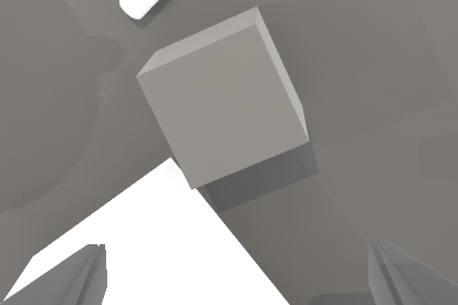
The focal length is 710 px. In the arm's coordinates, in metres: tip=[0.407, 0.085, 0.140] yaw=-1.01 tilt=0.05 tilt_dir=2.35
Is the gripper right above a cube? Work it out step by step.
Cube: pixel (224, 98)
Going straight down, the gripper lands at: (244, 164)
Gap right in the image ≈ -0.004 m
Gap up in the image ≈ 0.028 m
Image right, in the arm's axes = (cos(yaw), sin(yaw)) = (cos(-1.01), sin(-1.01)) = (0.532, -0.847)
Image up, in the arm's axes = (-sin(yaw), cos(yaw)) = (0.847, 0.532)
Move = gap right · image right + gap up · image up = -0.004 · (0.532, -0.847) + 0.028 · (0.847, 0.532) = (0.022, 0.018) m
Goal = tip + move = (0.407, 0.085) + (0.022, 0.018) = (0.429, 0.103) m
Distance to move = √(0.022² + 0.018²) = 0.028 m
Lined up (within 0.02 m)? 0.028 ≥ 0.02, so no
